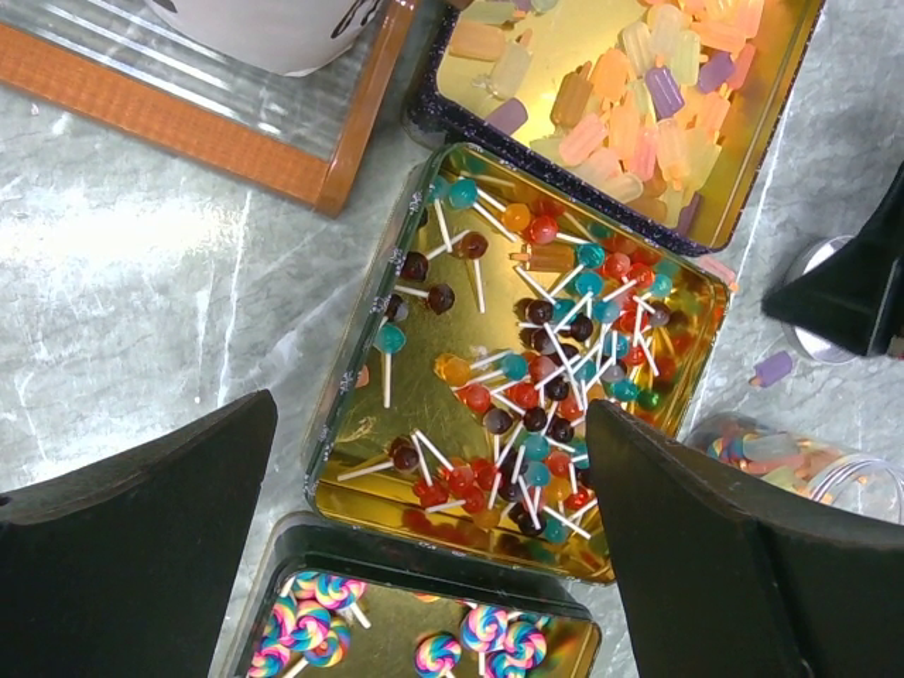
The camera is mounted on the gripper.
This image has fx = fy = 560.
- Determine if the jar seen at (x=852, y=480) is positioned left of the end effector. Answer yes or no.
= no
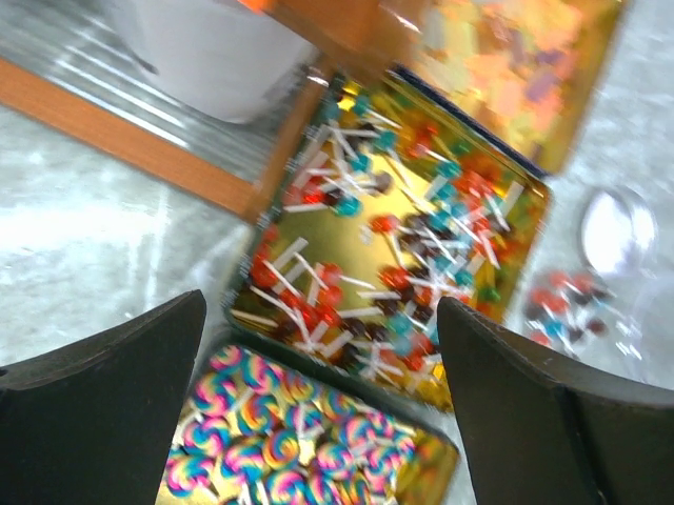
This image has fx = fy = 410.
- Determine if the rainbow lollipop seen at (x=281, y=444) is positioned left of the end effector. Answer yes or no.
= yes
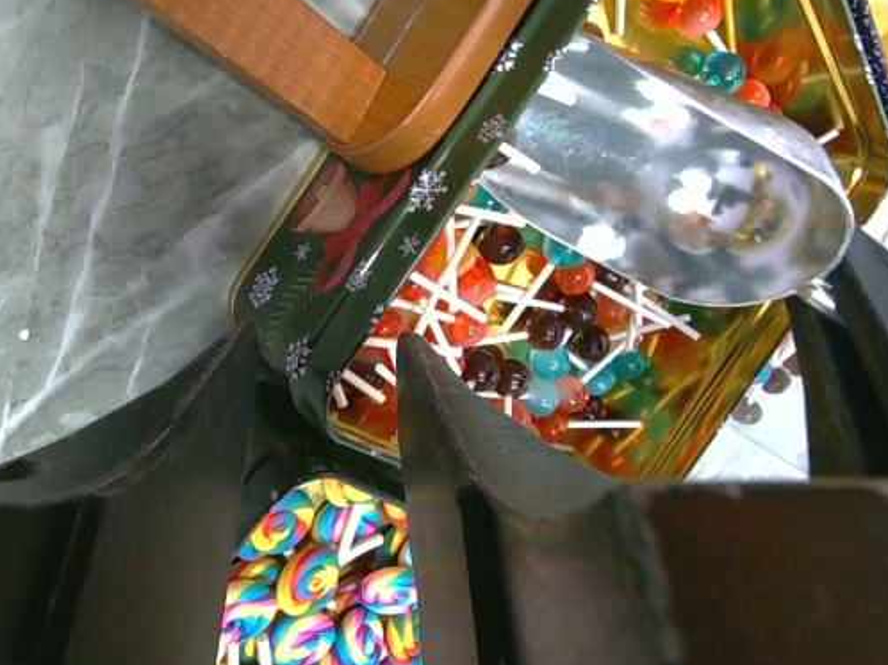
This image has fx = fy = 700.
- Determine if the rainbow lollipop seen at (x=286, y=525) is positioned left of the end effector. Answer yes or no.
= yes
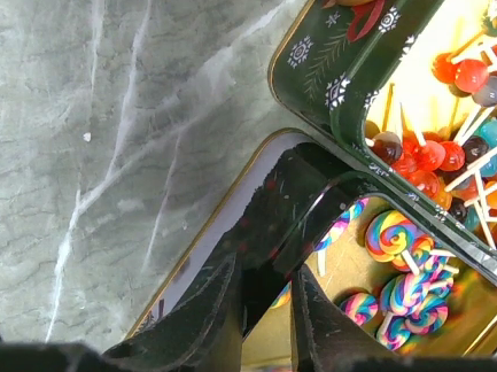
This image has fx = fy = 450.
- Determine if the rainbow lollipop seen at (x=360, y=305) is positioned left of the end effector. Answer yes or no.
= no
